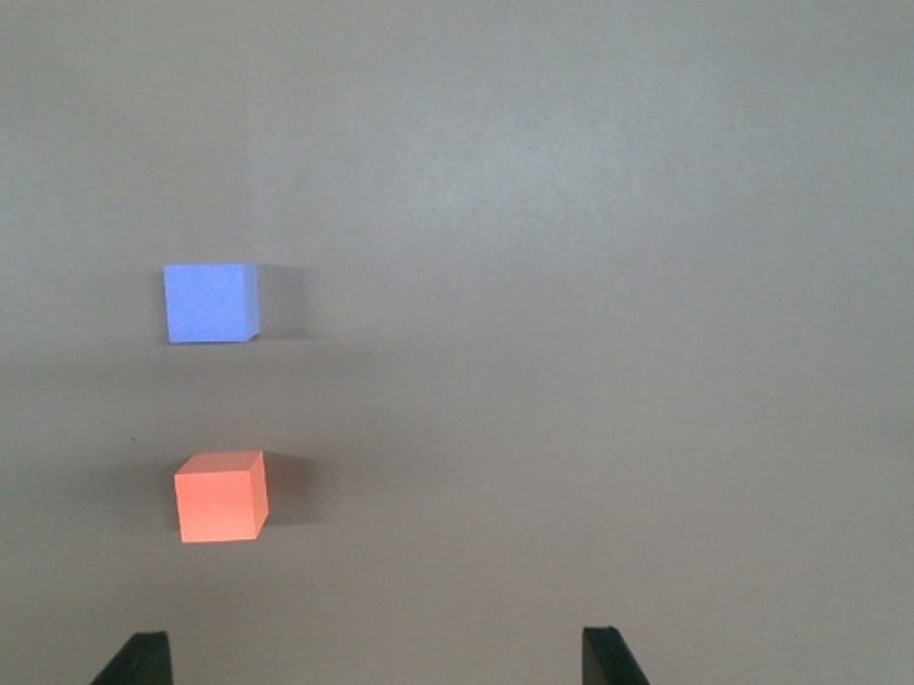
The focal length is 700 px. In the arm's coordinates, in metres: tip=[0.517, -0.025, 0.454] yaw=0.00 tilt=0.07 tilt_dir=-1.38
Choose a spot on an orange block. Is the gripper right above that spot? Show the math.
Orange block: pixel (222, 488)
Spot straight below the gripper: (398, 358)
Gap right in the picture: about -0.146 m
Gap up in the picture: about -0.097 m
Picture right, in the arm's axes = (cos(yaw), sin(yaw)) = (cos(0.00), sin(0.00)) = (1.000, 0.000)
Picture up, in the arm's axes = (-sin(yaw), cos(yaw)) = (0.000, 1.000)
Move = gap right * picture right + gap up * picture up = -0.146 * (1.000, 0.000) + (-0.097) * (0.000, 1.000) = (-0.146, -0.097) m
New position = tip + move = (0.517, -0.025) + (-0.146, -0.097) = (0.371, -0.122) m
Distance to move = sqrt((-0.146)^2 + (-0.097)^2) = 0.175 m
Lined up (within 0.02 m)? 0.175 >= 0.02, so no
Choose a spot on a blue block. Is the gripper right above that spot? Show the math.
Blue block: pixel (213, 299)
Spot straight below the gripper: (398, 358)
Gap right in the picture: about -0.143 m
Gap up in the picture: about 0.057 m
Picture right, in the arm's axes = (cos(yaw), sin(yaw)) = (cos(0.00), sin(0.00)) = (1.000, 0.000)
Picture up, in the arm's axes = (-sin(yaw), cos(yaw)) = (0.000, 1.000)
Move = gap right * picture right + gap up * picture up = -0.143 * (1.000, 0.000) + 0.057 * (0.000, 1.000) = (-0.143, 0.057) m
New position = tip + move = (0.517, -0.025) + (-0.143, 0.057) = (0.374, 0.032) m
Distance to move = sqrt((-0.143)^2 + 0.057^2) = 0.154 m
Lined up (within 0.02 m)? 0.154 >= 0.02, so no
